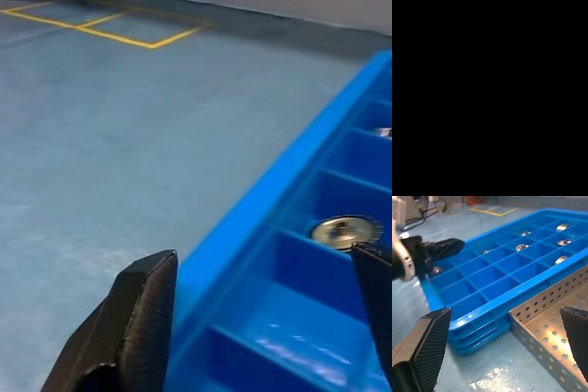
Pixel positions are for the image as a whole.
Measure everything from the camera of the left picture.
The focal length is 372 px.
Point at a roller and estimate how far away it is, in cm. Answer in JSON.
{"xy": [344, 231], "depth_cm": 16.6}
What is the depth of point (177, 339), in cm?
10.3
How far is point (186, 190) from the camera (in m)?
0.238
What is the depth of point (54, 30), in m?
0.510
